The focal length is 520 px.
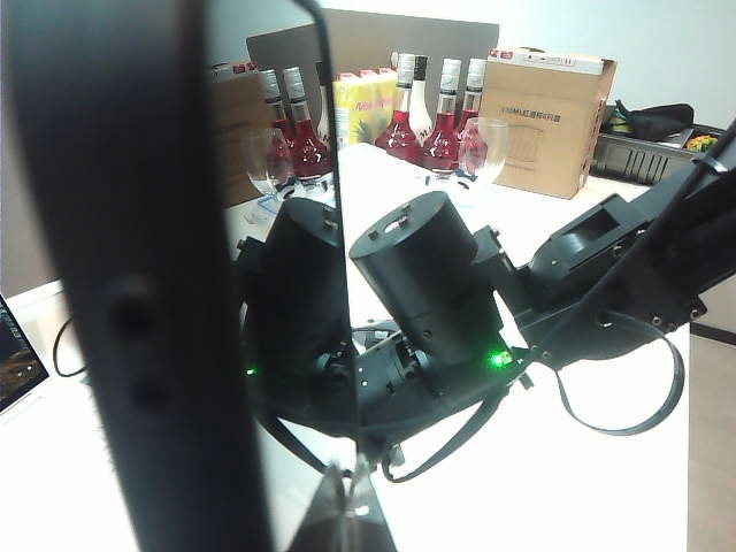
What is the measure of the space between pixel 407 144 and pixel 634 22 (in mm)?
1190

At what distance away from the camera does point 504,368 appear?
0.880 feet

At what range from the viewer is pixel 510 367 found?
10.56 inches

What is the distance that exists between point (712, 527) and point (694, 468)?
7.79 inches

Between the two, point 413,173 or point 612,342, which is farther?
point 413,173

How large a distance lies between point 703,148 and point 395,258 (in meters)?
1.416

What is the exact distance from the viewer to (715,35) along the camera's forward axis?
161.4cm

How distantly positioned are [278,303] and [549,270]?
0.468 feet

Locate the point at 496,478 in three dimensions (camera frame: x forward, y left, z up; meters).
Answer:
(0.438, -0.099, -0.169)

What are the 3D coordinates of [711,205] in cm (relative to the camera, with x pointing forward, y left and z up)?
(23.7, -15.0, 3.3)

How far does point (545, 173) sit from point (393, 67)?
0.408m

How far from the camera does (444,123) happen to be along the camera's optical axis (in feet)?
3.029

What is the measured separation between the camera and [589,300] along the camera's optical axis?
0.805 feet

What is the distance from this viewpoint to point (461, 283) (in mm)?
255

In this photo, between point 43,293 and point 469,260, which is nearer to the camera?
point 469,260

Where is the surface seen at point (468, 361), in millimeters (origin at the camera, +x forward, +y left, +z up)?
(268, -47, -43)

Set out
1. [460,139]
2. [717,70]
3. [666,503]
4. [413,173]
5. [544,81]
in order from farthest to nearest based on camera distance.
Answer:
1. [717,70]
2. [544,81]
3. [460,139]
4. [413,173]
5. [666,503]

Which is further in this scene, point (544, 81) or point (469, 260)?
point (544, 81)

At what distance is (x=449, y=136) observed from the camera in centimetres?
93.3

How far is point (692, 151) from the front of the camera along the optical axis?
125.0 cm

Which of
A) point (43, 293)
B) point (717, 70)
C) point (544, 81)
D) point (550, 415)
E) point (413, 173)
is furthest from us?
point (717, 70)

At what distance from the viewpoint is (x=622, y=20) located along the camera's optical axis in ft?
5.572

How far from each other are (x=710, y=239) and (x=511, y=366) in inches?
4.22
